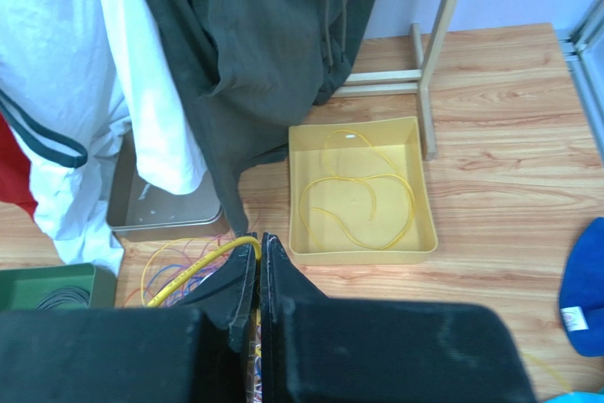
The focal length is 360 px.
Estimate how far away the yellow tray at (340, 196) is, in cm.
50.7
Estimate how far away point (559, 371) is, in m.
0.409
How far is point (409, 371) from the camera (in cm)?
3.0
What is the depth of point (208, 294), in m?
0.084
